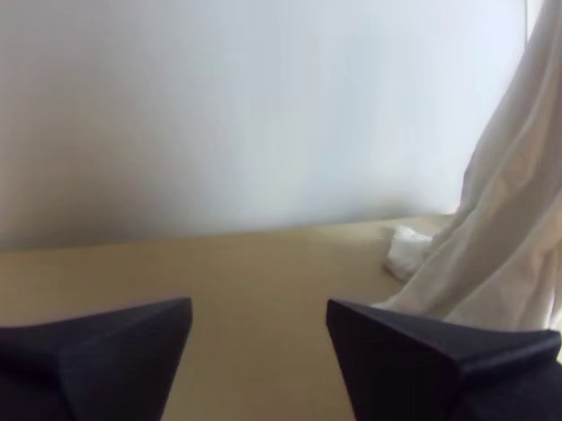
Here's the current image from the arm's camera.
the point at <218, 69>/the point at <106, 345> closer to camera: The point at <106, 345>.
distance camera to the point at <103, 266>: 331 mm.
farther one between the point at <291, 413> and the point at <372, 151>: The point at <372, 151>.
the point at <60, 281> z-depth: 289 mm.
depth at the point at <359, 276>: 388 mm.
